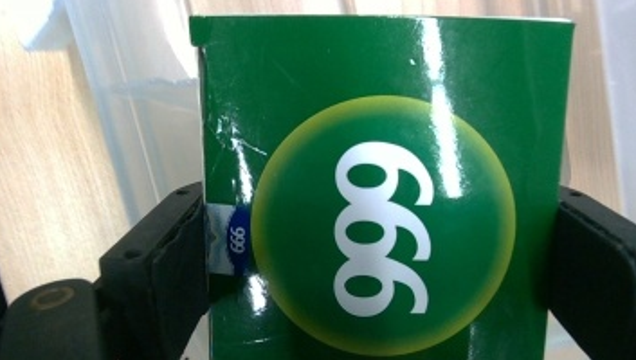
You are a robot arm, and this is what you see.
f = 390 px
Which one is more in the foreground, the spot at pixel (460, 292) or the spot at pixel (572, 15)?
the spot at pixel (460, 292)
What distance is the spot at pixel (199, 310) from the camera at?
3.2 inches
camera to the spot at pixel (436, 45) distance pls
2.8 inches
